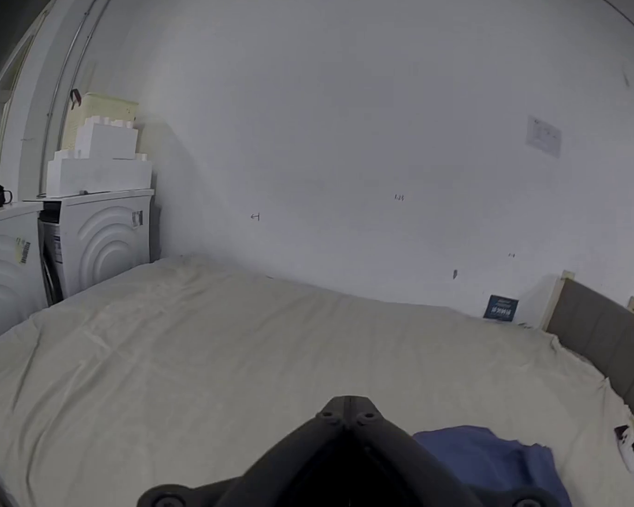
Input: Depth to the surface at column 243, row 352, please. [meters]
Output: 0.608 m.
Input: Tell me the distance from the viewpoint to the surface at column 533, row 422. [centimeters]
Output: 39.2 cm.
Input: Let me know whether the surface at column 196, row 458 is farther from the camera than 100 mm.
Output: Yes.
